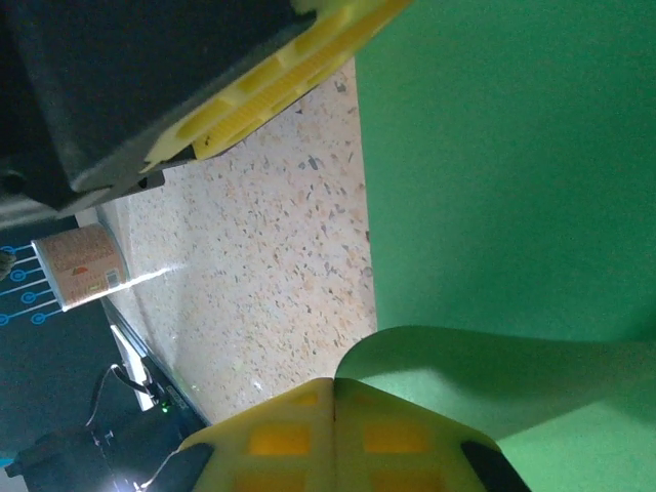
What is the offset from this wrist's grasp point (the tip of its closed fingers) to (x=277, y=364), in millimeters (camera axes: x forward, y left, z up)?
(109, 28, -23)

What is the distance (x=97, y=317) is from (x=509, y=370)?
681 mm

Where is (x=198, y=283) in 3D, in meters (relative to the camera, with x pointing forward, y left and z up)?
(0.252, 0.082, -0.021)

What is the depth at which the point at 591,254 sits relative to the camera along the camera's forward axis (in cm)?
7.5

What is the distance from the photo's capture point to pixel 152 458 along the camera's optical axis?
1.249 ft

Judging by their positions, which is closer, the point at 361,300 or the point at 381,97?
the point at 381,97

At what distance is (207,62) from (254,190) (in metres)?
0.115

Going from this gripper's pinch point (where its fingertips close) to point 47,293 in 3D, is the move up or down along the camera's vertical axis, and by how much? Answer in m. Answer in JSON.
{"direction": "down", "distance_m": 0.029}

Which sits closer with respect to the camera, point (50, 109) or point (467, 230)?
point (50, 109)

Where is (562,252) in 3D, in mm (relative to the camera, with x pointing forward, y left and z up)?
(79, -46, 0)

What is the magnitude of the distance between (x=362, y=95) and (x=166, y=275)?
0.804 feet

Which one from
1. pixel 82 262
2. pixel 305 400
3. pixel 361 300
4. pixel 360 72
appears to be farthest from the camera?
pixel 82 262

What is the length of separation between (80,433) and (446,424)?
0.416m

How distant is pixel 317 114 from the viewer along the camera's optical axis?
118mm

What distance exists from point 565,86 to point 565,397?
65mm

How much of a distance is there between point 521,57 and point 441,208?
0.118ft

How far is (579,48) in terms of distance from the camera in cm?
6.5

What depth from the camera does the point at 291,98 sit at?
96 mm

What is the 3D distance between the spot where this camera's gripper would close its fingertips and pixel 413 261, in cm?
4.1

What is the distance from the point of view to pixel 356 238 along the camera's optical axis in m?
0.124

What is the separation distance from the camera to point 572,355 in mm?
85

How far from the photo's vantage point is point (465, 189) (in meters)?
0.090

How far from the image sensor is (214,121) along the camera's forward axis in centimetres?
6.7

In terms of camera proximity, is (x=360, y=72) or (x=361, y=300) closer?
(x=360, y=72)

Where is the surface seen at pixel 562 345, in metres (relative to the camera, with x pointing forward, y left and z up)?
(0.086, -0.050, -0.021)

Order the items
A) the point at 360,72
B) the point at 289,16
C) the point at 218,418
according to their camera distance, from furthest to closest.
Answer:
the point at 218,418
the point at 360,72
the point at 289,16

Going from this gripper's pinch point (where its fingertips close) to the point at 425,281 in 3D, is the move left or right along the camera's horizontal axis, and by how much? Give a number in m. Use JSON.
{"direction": "right", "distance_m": 0.025}
